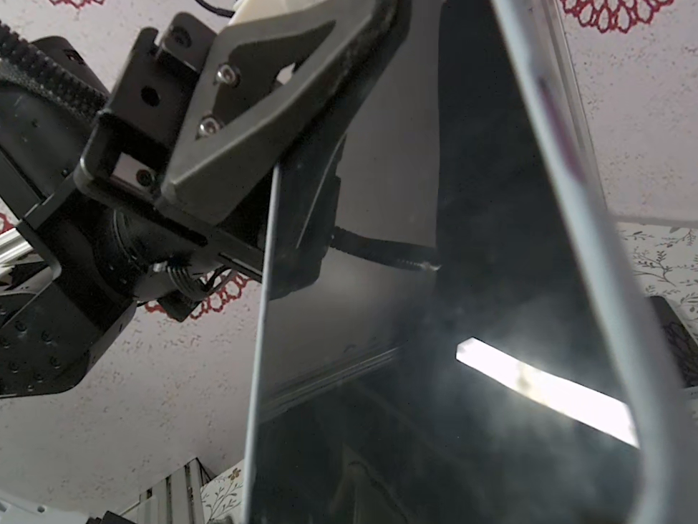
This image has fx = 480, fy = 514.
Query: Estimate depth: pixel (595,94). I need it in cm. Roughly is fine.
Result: 77cm
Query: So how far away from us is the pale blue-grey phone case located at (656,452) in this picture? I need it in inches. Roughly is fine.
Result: 2in
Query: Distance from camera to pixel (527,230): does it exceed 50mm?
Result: yes
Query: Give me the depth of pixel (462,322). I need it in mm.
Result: 66mm
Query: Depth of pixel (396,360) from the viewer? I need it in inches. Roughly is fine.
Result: 3in
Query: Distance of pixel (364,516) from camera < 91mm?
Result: yes
